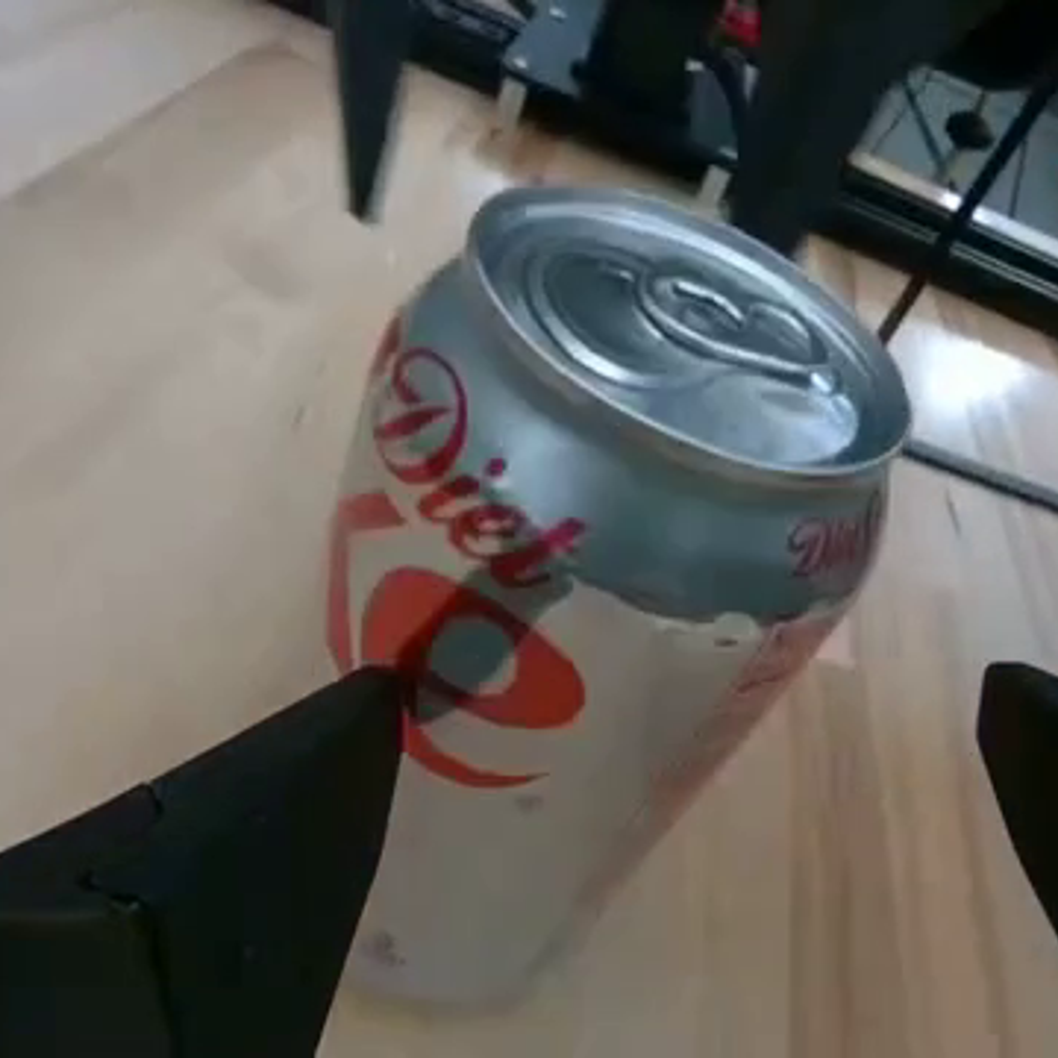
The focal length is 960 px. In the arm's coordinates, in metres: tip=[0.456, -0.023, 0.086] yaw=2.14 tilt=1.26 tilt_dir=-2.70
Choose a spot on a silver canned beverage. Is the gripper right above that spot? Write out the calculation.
Silver canned beverage: pixel (630, 436)
Where the gripper would land: (706, 695)
Error right in the image ≈ -0.019 m
Error up in the image ≈ 0.010 m
Image right, in the arm's axes = (cos(yaw), sin(yaw)) = (cos(2.14), sin(2.14)) = (-0.539, 0.842)
Image up, in the arm's axes = (-sin(yaw), cos(yaw)) = (-0.842, -0.539)
Move = error right × image right + error up × image up = -0.019 × (-0.539, 0.842) + 0.010 × (-0.842, -0.539) = (0.002, -0.021) m
Target = tip + move = (0.456, -0.023) + (0.002, -0.021) = (0.458, -0.044) m
Distance to move = √(0.002² + (-0.021)²) = 0.021 m
Lined up (within 0.02 m)? 0.021 ≥ 0.02, so no
